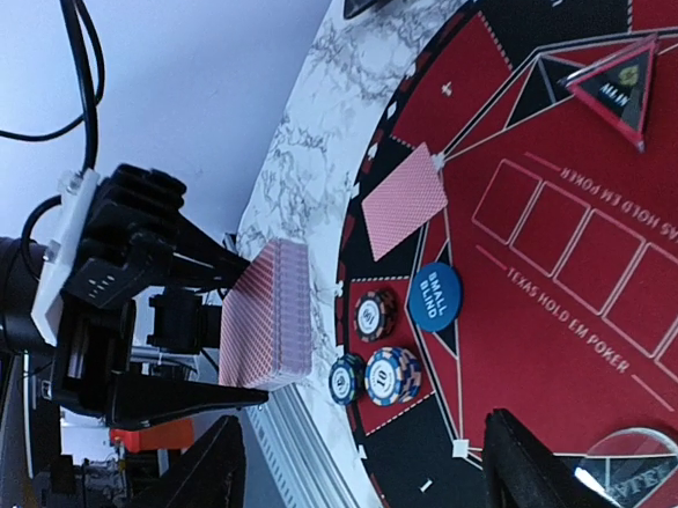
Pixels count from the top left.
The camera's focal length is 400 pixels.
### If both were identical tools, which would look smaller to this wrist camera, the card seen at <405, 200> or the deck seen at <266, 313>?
the card

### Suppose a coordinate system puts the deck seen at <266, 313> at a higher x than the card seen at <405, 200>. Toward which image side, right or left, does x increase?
left

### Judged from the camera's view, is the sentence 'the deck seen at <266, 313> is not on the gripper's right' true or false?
true

